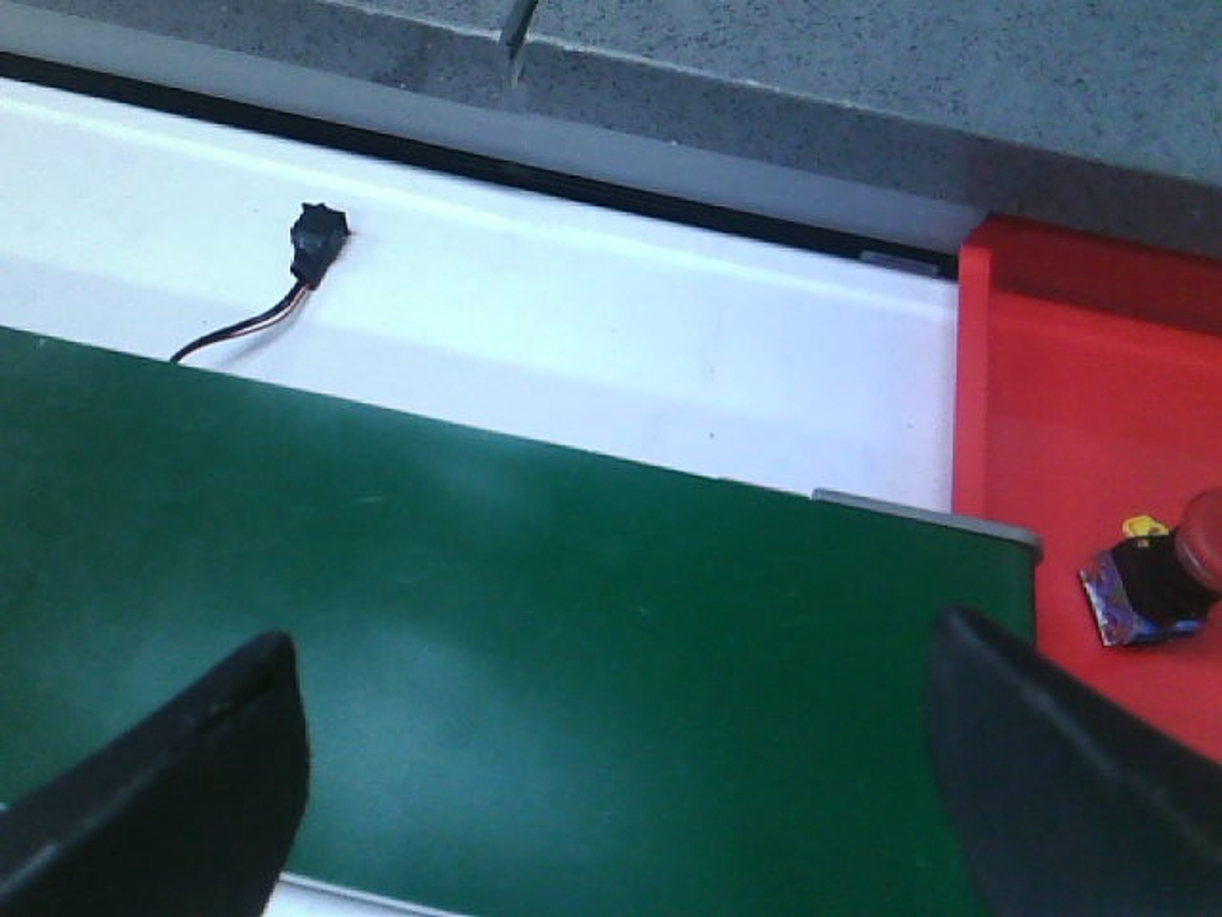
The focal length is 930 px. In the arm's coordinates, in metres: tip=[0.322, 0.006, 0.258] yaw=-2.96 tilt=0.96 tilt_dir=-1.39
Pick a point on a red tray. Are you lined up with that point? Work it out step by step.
Red tray: pixel (1089, 409)
Spot straight below the gripper: (620, 907)
Error right in the image ≈ 0.217 m
Error up in the image ≈ 0.206 m
Image right, in the arm's axes = (cos(yaw), sin(yaw)) = (cos(-2.96), sin(-2.96)) = (-0.984, -0.181)
Image up, in the arm's axes = (-sin(yaw), cos(yaw)) = (0.181, -0.984)
Move = error right * image right + error up * image up = 0.217 * (-0.984, -0.181) + 0.206 * (0.181, -0.984) = (-0.176, -0.242) m
Goal = tip + move = (0.322, 0.006) + (-0.176, -0.242) = (0.146, -0.236) m
Length of the move = sqrt((-0.176)^2 + (-0.242)^2) = 0.299 m
Lined up (within 0.02 m)? 0.299 >= 0.02, so no
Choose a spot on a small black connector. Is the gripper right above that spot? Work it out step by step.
Small black connector: pixel (319, 230)
Spot straight below the gripper: (620, 907)
Error right in the image ≈ -0.132 m
Error up in the image ≈ 0.290 m
Image right, in the arm's axes = (cos(yaw), sin(yaw)) = (cos(-2.96), sin(-2.96)) = (-0.984, -0.181)
Image up, in the arm's axes = (-sin(yaw), cos(yaw)) = (0.181, -0.984)
Move = error right * image right + error up * image up = -0.132 * (-0.984, -0.181) + 0.290 * (0.181, -0.984) = (0.182, -0.261) m
Goal = tip + move = (0.322, 0.006) + (0.182, -0.261) = (0.504, -0.255) m
Length of the move = sqrt(0.182^2 + (-0.261)^2) = 0.318 m
Lined up (within 0.02 m)? 0.318 >= 0.02, so no
